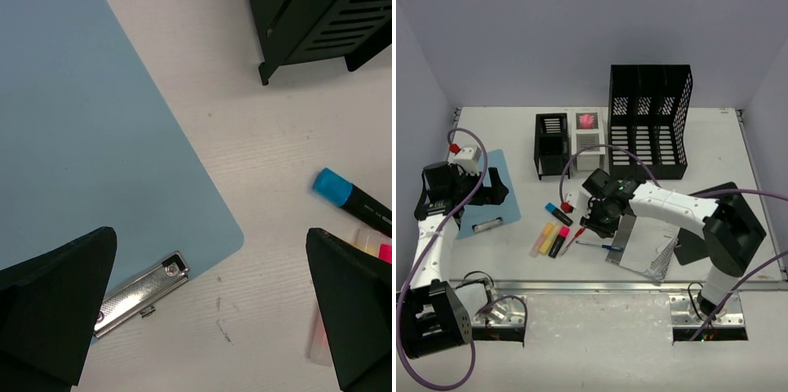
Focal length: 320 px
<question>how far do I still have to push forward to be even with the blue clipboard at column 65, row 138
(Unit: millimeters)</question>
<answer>134</answer>
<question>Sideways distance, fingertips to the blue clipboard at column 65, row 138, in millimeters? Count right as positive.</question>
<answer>-130</answer>
